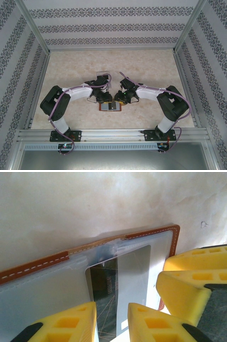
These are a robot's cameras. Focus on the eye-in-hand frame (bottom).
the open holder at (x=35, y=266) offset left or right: 0.04 meters to the left
